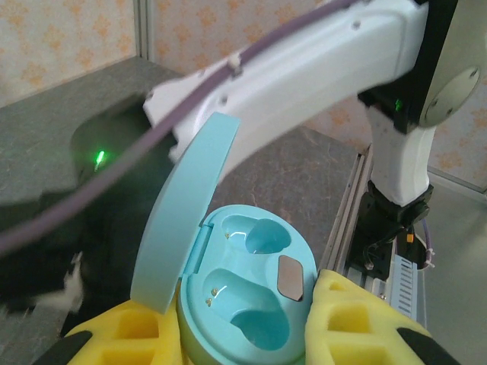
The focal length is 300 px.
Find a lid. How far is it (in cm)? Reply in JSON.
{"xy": [183, 201], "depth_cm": 5.7}
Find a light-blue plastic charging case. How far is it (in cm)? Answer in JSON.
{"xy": [236, 317], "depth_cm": 8.2}
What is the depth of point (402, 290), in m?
0.48
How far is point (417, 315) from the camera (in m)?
0.45
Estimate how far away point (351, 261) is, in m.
0.49
